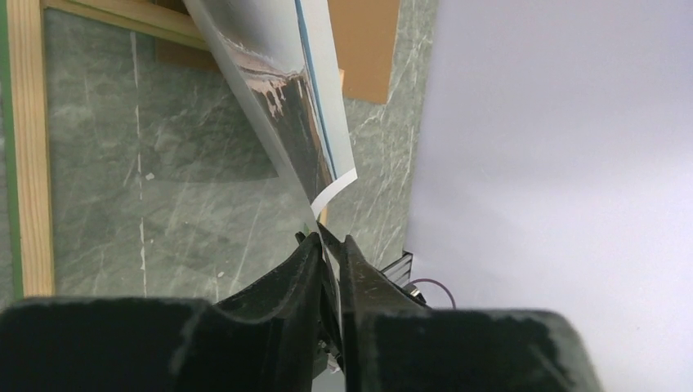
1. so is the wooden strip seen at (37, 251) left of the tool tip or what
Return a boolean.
true
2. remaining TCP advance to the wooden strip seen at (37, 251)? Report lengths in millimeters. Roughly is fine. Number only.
39
